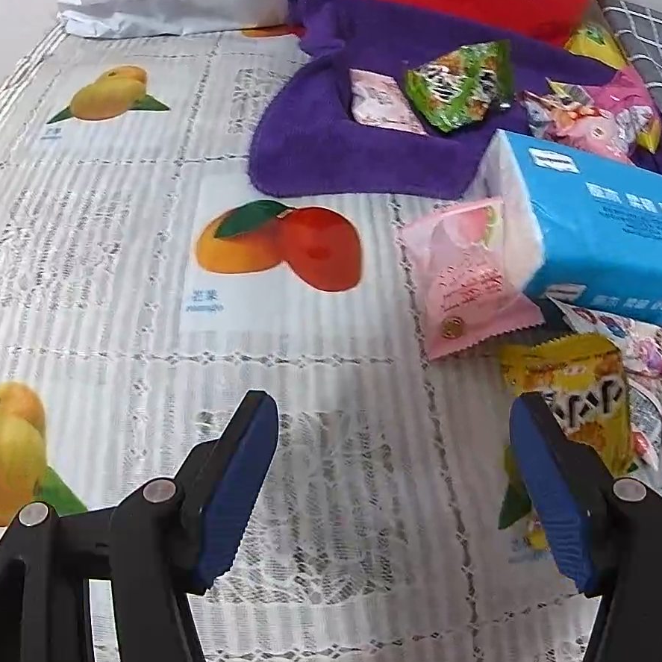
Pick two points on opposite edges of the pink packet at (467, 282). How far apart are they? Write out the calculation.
Physical span ≈ 6.4 cm
Edges: (443, 210), (486, 338)
Apparent span = √((486 - 443)² + (338 - 210)²) = 135 px
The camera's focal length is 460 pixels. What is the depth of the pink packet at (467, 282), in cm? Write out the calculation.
Distance from the camera = focal length × physical span / apparent span = 460 × 6.4 / 135 = 21.8 cm
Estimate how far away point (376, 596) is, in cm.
13.9
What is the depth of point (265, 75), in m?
0.29
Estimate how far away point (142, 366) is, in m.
0.17
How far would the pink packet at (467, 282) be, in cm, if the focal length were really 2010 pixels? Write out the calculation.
Distance from the camera = focal length × physical span / apparent span = 2010 × 6.4 / 135 = 95.3 cm
